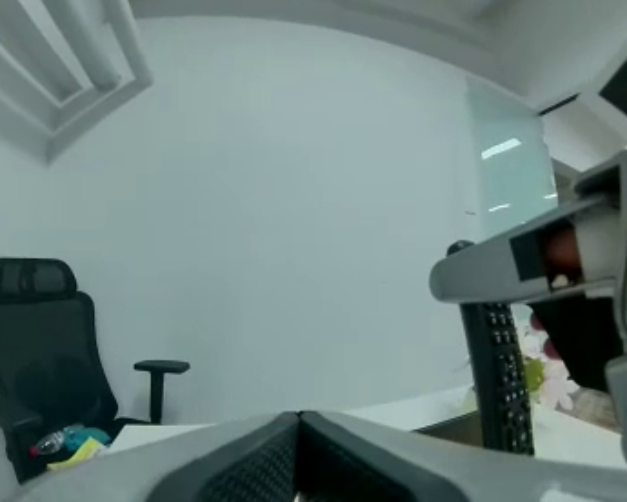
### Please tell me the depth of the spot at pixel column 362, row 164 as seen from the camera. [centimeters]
138.2 centimeters.

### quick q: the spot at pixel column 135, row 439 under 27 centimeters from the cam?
no

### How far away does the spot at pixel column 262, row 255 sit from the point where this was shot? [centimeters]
120.4 centimeters.

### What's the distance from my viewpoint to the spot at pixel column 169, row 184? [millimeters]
It's roughly 1138 millimeters from the lens.

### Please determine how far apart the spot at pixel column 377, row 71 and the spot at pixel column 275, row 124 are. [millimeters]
Somewhere around 744 millimeters.

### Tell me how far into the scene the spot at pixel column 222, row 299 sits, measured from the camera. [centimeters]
Roughly 113.9 centimeters.

